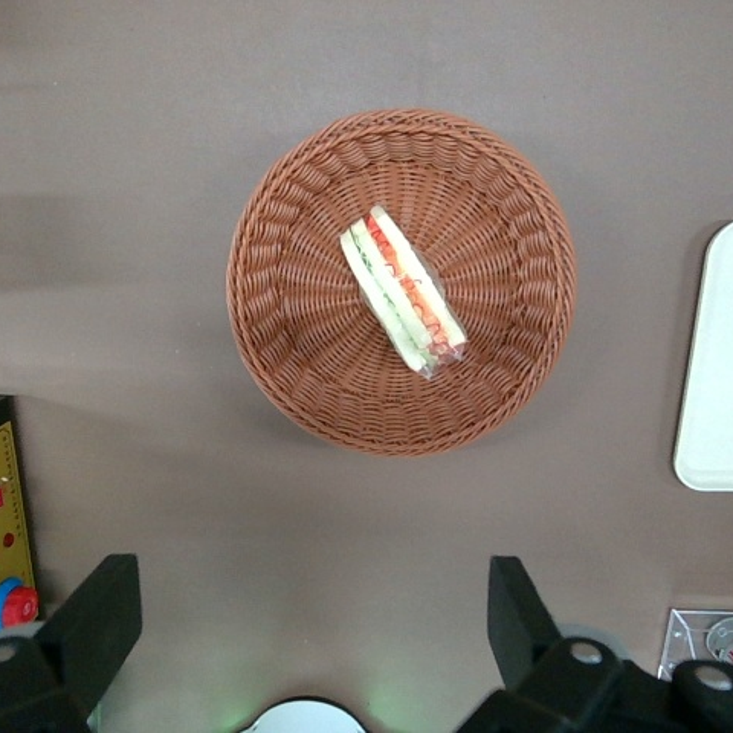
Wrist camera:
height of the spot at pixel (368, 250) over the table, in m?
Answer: 0.055
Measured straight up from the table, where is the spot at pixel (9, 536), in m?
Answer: 0.049
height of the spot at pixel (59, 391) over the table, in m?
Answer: 0.000
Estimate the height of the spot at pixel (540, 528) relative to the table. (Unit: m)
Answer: 0.000
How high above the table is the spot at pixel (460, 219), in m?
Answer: 0.017
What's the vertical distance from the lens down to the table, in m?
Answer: 0.551
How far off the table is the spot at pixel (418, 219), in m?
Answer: 0.018
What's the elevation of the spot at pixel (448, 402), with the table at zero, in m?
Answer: 0.020
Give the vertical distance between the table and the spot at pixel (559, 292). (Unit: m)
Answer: 0.059
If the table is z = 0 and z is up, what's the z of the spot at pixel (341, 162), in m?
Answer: 0.030
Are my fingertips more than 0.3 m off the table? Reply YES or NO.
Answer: YES
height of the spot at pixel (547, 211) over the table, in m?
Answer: 0.061
